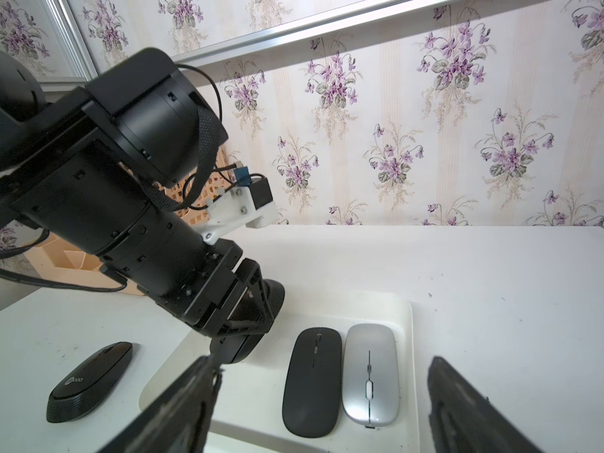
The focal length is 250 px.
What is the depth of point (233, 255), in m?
0.223
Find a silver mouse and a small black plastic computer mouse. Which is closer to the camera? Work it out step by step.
Silver mouse: pixel (371, 397), depth ~ 24.7 cm
Small black plastic computer mouse: pixel (84, 387), depth ~ 29.4 cm
Depths: 24.7 < 29.4
Closer: silver mouse
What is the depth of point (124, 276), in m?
0.193
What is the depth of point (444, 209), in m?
0.570
